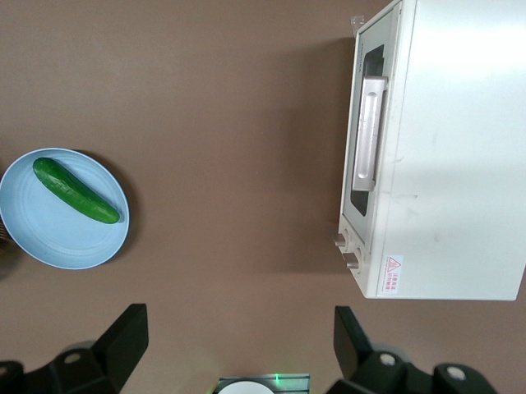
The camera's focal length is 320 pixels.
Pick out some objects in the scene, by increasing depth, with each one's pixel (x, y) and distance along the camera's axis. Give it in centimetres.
white toaster oven: [433, 204]; 37.7 cm
green cucumber: [51, 173]; 52.6 cm
light blue plate: [51, 231]; 58.4 cm

